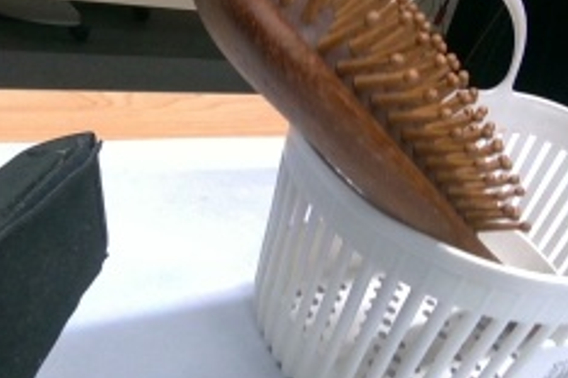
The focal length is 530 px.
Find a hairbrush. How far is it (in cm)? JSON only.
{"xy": [319, 30], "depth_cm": 11.5}
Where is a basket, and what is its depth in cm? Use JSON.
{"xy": [358, 282], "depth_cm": 16.1}
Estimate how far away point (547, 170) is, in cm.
26.2
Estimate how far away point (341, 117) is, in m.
0.110
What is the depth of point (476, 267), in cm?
14.1
